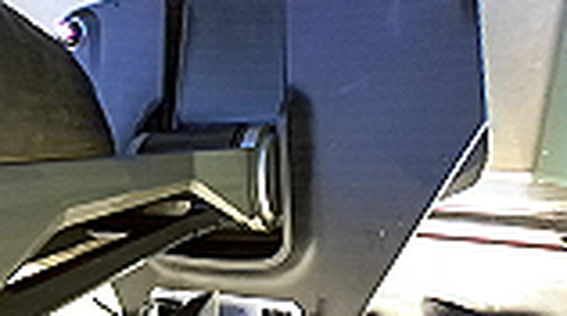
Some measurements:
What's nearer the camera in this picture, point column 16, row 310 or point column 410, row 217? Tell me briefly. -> point column 16, row 310
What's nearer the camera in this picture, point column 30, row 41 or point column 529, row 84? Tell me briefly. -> point column 30, row 41
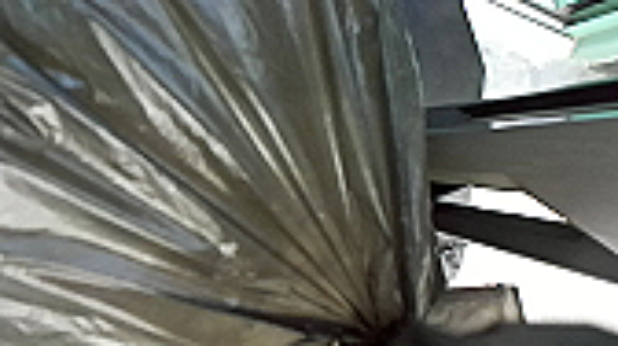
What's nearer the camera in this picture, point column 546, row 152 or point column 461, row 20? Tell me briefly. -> point column 546, row 152
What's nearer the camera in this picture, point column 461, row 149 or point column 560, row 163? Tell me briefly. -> point column 560, row 163
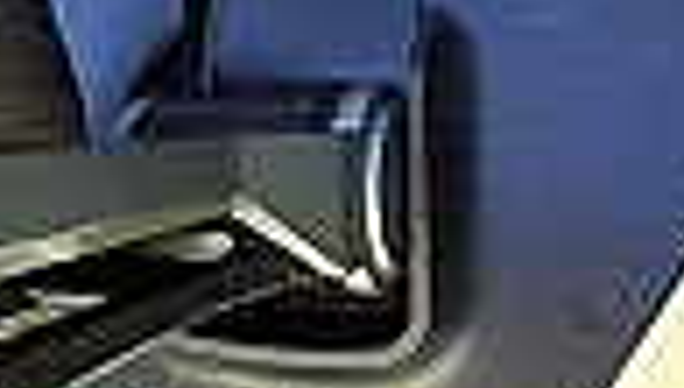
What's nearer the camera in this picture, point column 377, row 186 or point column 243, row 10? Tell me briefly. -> point column 377, row 186
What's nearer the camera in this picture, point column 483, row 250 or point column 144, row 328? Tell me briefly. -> point column 144, row 328
